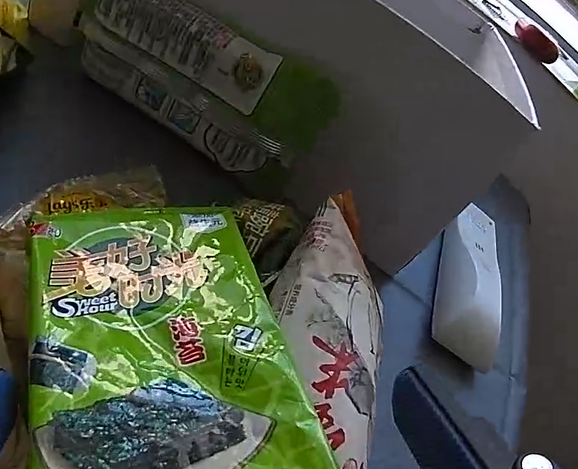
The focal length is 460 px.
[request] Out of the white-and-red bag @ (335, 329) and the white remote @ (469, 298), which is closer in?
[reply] It's the white-and-red bag.
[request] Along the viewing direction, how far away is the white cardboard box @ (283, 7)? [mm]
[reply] The depth is 187 mm.
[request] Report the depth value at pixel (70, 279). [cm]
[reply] Roughly 12.1 cm from the viewpoint.
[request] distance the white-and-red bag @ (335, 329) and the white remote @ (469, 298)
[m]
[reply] It's about 0.135 m.
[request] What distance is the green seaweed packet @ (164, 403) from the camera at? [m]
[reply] Roughly 0.101 m.
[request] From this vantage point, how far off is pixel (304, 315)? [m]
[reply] Its depth is about 0.144 m.
